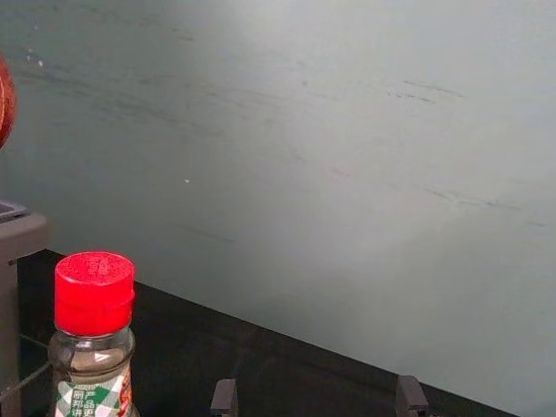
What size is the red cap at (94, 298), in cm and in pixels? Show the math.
Real span ~ 3.4 cm
Endpoints: (94, 252), (94, 335)
Span in the image = 335 - 252 = 83 px
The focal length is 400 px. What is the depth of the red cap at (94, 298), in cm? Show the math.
Distance from the camera = focal length * real span / span in the image = 400 * 3.4 / 83 = 16.4 cm
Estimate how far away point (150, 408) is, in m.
0.305
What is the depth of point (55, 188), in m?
0.809
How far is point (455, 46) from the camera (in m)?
0.552
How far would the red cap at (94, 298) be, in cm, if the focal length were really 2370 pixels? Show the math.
Distance from the camera = focal length * real span / span in the image = 2370 * 3.4 / 83 = 97.1 cm
